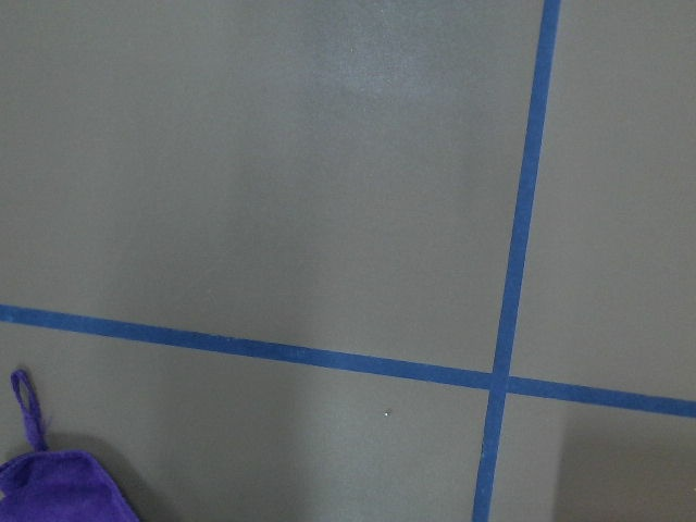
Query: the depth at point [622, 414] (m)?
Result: 0.299 m
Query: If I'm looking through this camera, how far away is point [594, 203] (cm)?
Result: 30.1 cm
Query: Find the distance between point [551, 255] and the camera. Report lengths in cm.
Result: 30.0 cm
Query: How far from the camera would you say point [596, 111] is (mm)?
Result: 302 mm
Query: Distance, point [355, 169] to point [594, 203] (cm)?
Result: 14.5 cm
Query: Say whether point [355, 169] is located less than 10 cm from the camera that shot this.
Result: no
